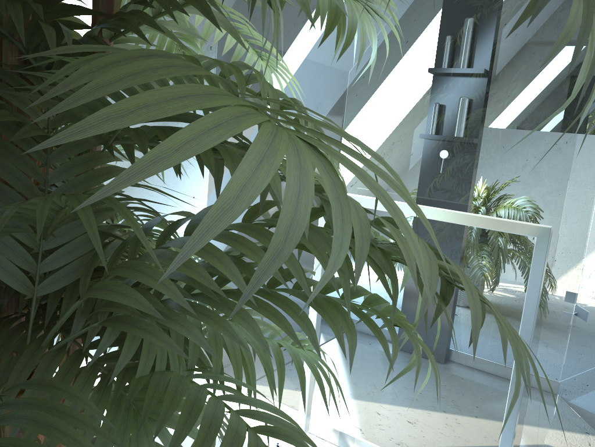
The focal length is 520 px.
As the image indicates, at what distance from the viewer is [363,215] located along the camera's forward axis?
394mm

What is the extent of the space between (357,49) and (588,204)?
1259 mm

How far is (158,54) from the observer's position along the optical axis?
224mm

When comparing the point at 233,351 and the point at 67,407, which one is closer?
the point at 67,407

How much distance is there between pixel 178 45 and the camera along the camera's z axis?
814 millimetres

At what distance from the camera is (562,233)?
7.24ft

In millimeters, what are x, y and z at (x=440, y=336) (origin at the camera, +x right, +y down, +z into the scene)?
(417, 331, 1508)

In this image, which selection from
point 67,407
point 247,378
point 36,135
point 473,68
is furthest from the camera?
point 473,68

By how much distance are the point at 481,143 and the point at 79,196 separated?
125 centimetres

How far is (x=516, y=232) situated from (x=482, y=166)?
0.24 metres

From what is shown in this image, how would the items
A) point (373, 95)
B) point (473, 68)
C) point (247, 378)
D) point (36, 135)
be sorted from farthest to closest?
point (373, 95) > point (473, 68) > point (247, 378) > point (36, 135)

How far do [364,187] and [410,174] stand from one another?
15 cm

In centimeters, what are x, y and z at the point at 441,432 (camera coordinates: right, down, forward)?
(43, 62, 153)

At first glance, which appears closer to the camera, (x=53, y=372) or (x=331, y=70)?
(x=53, y=372)

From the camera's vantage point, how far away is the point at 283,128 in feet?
0.70

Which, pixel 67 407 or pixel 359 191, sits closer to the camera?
pixel 67 407

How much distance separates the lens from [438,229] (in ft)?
4.86

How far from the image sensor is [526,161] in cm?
134

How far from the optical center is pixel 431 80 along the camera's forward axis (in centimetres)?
146

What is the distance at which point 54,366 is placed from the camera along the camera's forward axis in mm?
434

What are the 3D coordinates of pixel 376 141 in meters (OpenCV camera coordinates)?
(0.24, -0.25, 1.57)

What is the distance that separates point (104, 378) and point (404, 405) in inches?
52.0

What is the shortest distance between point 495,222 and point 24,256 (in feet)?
3.61
